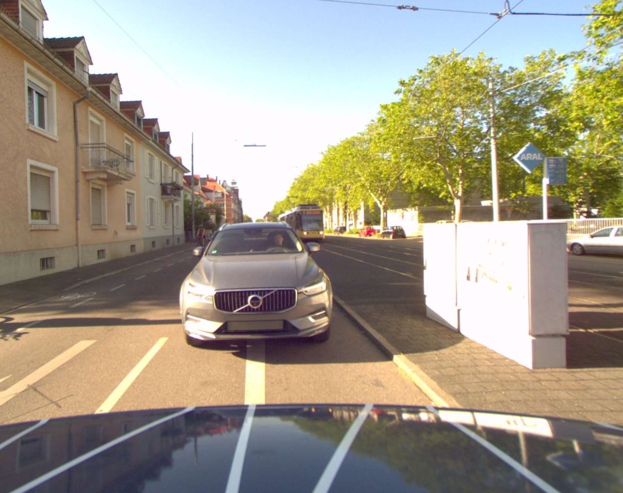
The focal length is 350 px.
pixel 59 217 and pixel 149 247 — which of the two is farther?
pixel 149 247

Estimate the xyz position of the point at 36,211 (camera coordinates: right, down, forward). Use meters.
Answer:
(-9.34, -1.17, 10.22)

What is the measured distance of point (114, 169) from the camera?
52.1ft

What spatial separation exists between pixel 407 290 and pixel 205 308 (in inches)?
231

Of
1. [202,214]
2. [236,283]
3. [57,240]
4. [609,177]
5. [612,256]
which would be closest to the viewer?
[236,283]

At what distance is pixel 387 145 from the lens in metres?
29.2

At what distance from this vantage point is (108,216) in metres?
15.4

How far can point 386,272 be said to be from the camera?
38.0 feet

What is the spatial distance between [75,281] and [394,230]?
3597 centimetres

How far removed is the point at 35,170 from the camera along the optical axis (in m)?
9.94

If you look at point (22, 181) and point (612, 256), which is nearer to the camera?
point (22, 181)

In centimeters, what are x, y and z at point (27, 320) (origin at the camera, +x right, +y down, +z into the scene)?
(-566, 149, 608)

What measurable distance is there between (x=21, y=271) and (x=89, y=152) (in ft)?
21.3

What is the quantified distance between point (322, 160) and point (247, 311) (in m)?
59.5

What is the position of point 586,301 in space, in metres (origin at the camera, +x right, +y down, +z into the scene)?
(5.01, 1.00, 7.55)

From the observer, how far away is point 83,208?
1305cm

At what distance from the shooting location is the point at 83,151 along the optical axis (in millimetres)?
12923

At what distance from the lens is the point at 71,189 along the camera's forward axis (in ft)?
39.8

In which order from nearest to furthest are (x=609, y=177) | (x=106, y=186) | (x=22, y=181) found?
(x=22, y=181), (x=106, y=186), (x=609, y=177)

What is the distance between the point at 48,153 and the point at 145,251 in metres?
10.9

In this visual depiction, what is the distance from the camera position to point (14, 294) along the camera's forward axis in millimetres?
8077

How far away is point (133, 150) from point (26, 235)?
435 inches

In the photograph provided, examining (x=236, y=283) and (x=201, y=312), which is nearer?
(x=201, y=312)
